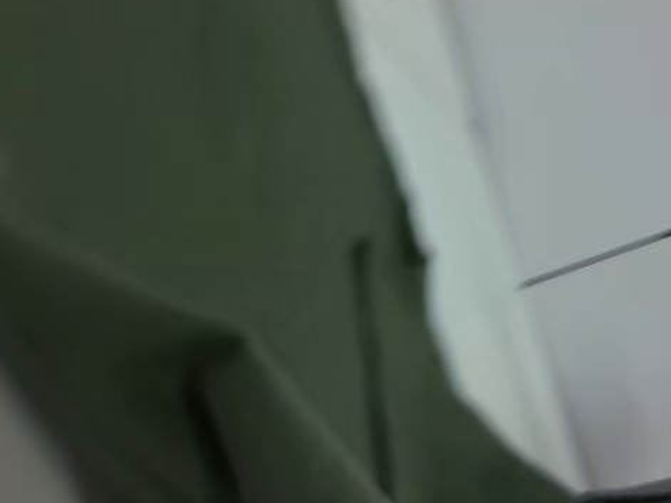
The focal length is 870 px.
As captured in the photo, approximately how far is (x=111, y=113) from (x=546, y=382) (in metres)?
0.72

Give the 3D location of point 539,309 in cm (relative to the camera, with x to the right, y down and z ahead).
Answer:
(22.7, 6.6, 98.2)

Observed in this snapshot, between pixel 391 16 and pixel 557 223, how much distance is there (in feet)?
0.99

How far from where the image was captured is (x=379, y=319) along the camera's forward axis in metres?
0.55

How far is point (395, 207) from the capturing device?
2.165 ft

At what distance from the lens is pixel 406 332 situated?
0.58 metres

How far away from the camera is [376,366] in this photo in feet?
1.70

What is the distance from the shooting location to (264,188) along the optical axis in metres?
0.46

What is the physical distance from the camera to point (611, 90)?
989 millimetres

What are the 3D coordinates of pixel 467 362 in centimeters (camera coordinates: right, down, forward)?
(10.7, 9.0, 70.4)

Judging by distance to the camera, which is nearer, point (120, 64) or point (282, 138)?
point (120, 64)

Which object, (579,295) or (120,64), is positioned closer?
(120,64)

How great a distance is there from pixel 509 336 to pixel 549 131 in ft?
0.88

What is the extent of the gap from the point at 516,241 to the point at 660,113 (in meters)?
0.20

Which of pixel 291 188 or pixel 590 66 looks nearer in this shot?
pixel 291 188

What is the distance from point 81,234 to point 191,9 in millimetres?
179

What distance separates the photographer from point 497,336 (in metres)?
0.83

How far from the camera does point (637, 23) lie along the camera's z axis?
3.251 feet

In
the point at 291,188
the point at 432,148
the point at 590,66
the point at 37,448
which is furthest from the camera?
the point at 590,66

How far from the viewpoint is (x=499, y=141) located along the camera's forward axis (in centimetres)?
103.3

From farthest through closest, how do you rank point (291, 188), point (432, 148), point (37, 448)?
point (432, 148) > point (291, 188) > point (37, 448)

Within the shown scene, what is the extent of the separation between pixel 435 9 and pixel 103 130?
824mm

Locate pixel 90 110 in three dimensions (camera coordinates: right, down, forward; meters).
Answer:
(-0.094, -0.054, 0.333)
